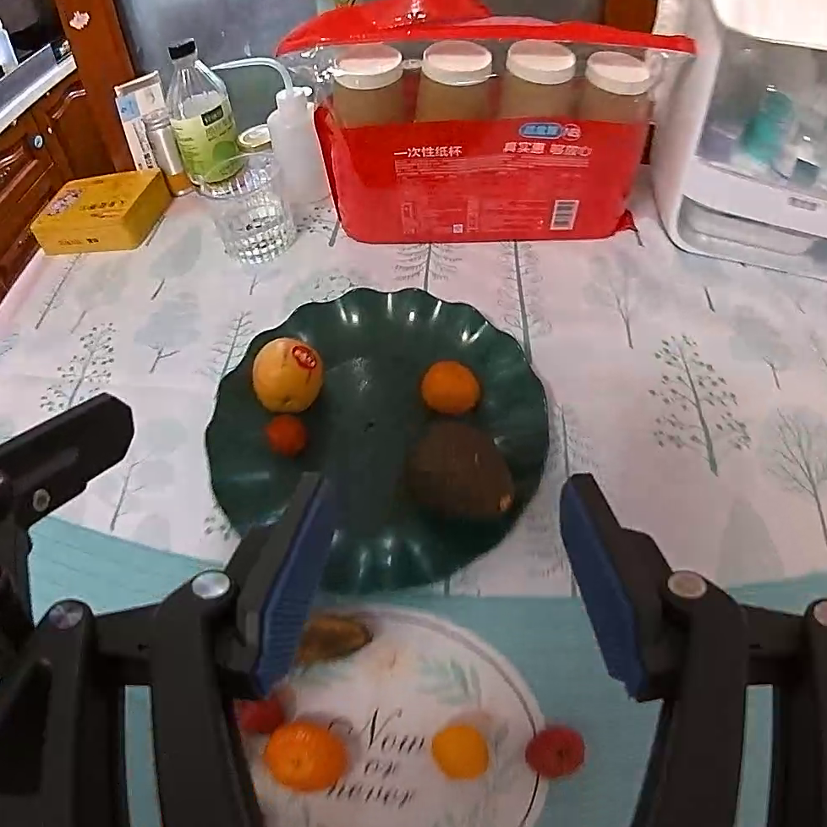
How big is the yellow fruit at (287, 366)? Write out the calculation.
Real span ~ 5.3 cm
Endpoints: (287, 337), (287, 412)
Span in pixels = 412 - 337 = 75 px
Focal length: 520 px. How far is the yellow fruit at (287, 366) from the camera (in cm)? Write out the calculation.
Depth = focal length * real span / span in pixels = 520 * 5.3 / 75 = 36.7 cm
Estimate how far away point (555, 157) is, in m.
0.408
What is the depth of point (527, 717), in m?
0.246
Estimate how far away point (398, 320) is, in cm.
41.2
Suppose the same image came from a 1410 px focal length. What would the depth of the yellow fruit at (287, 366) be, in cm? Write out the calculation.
Depth = focal length * real span / span in pixels = 1410 * 5.3 / 75 = 99.6 cm
